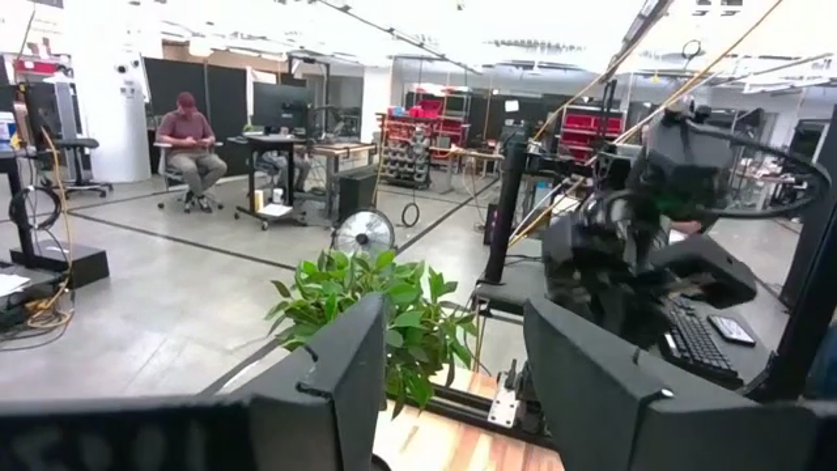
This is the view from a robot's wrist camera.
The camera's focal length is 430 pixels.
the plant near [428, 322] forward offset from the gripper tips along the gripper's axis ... 12.9 in
